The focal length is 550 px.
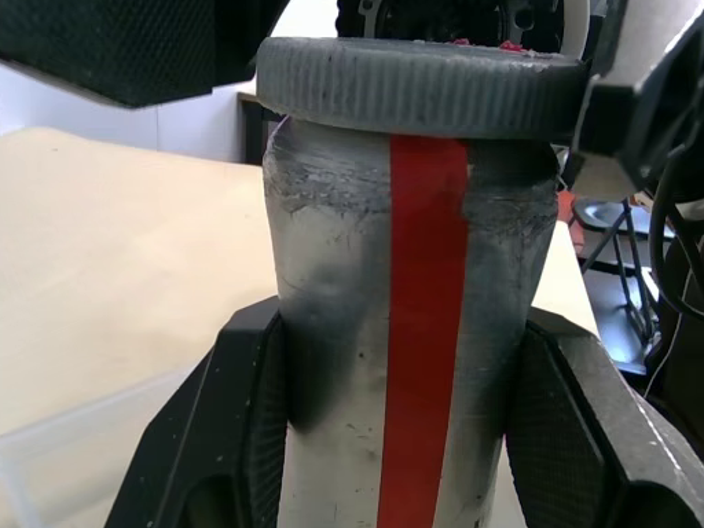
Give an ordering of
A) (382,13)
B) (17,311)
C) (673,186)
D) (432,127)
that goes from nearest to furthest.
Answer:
(432,127)
(382,13)
(673,186)
(17,311)

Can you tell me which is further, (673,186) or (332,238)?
(673,186)

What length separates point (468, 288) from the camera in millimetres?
71

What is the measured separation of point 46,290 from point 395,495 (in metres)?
0.360

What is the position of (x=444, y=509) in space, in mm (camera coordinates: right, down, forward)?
(15, 40, 86)

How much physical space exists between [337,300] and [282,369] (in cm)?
1.9

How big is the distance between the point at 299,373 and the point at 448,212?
1.39 inches

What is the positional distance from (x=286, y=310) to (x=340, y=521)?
37mm

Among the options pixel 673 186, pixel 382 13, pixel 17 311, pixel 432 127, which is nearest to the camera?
pixel 432 127

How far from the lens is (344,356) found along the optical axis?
0.250 feet

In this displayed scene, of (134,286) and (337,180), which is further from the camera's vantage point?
(134,286)

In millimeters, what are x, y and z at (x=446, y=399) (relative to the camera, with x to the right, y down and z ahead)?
(14, 19, 77)

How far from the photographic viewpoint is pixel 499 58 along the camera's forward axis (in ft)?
0.209

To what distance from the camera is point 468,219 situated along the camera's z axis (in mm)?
67

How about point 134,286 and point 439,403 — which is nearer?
point 439,403

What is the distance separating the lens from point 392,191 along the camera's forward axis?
66 mm

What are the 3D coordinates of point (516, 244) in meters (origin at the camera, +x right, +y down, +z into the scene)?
(0.021, -0.003, 0.070)

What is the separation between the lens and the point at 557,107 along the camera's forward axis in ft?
0.209

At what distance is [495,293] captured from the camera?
7.2 cm

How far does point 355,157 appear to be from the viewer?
6.7 centimetres

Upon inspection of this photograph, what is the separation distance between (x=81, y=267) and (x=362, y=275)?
1.298 feet

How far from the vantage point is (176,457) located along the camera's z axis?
0.062 metres
